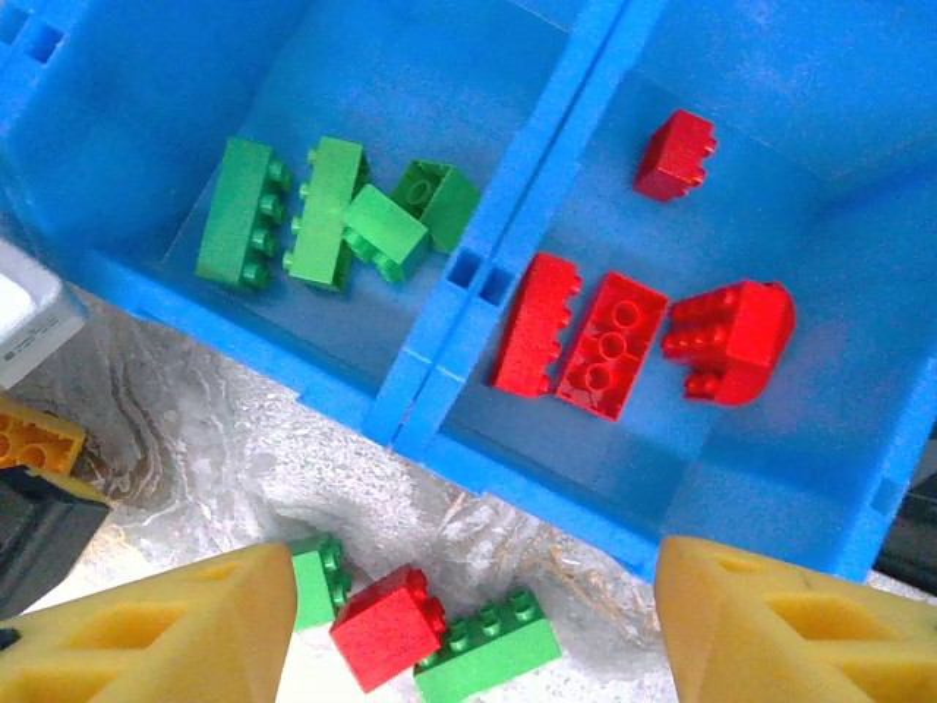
[request] Is the red lego seen at 620,328 right of the gripper or left of it? Answer in a sentence.
[reply] To center on the red lego seen at 620,328, the arm must translate right.
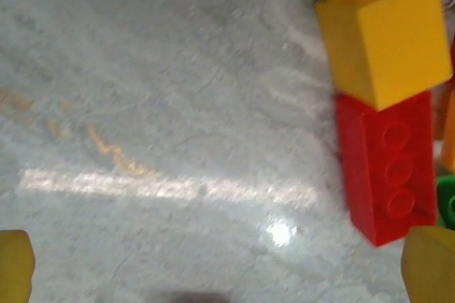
[request] Is the orange-yellow brick seen at 382,24 right of the gripper or left of it? Answer in a sentence.
[reply] To center on the orange-yellow brick seen at 382,24, the arm must translate right.
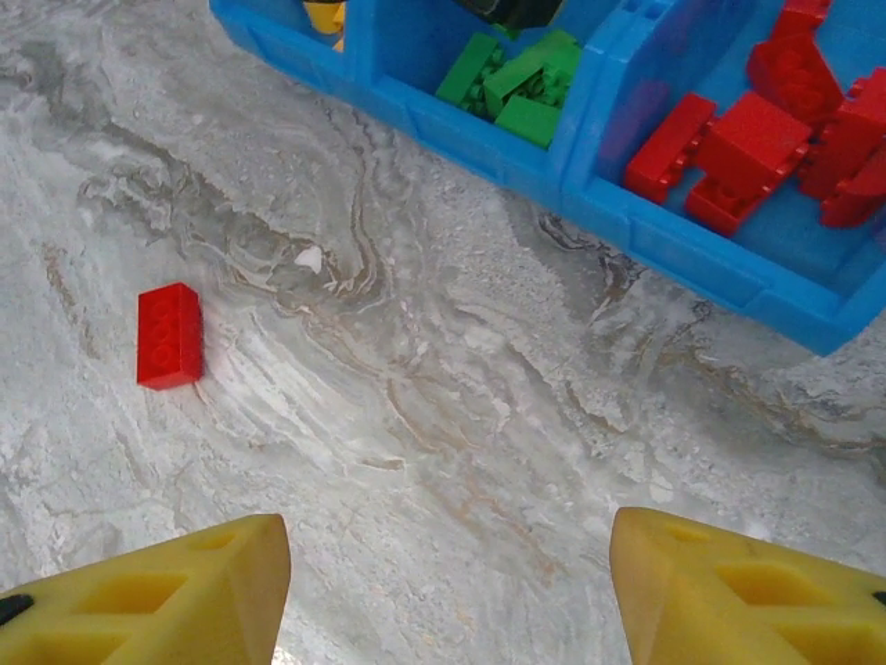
[request] Is the green lego brick seen at 528,118 right of the gripper or left of it? Answer in a sentence.
[reply] To center on the green lego brick seen at 528,118, the arm must translate right.
